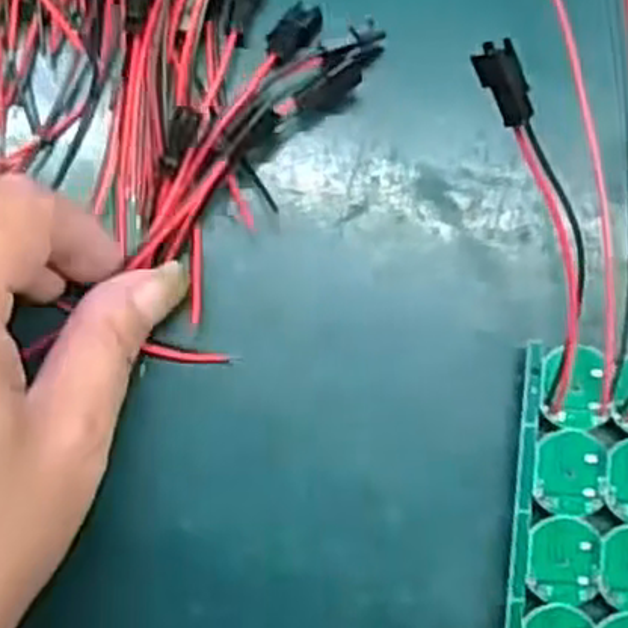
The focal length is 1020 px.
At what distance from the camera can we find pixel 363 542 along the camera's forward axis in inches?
10.75

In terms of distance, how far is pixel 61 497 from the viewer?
224 mm

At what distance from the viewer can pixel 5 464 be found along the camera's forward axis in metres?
0.21

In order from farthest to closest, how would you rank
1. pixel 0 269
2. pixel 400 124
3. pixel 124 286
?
pixel 400 124 > pixel 124 286 > pixel 0 269

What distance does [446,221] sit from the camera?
0.28 metres

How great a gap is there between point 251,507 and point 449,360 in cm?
6.6

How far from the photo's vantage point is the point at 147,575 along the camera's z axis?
0.27 m

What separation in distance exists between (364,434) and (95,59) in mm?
126

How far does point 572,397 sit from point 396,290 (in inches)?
2.13

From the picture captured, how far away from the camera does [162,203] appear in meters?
0.27

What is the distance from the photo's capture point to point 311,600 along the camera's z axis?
0.27m

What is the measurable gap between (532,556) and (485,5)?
150 mm

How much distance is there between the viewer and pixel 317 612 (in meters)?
0.27

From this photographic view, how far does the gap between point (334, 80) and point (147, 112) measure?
52 mm

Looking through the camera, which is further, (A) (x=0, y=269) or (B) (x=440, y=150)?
(B) (x=440, y=150)

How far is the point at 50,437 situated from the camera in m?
0.22

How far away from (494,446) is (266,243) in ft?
0.27

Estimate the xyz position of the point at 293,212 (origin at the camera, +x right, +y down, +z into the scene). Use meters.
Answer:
(-0.006, -0.028, 0.281)

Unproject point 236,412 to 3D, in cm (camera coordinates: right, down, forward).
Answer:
(-2.1, 2.7, 27.7)

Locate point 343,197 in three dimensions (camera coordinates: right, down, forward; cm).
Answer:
(0.8, -3.2, 28.1)

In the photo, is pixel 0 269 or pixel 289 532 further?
pixel 289 532

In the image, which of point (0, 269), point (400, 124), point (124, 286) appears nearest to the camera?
point (0, 269)

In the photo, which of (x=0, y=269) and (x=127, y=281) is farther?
(x=127, y=281)
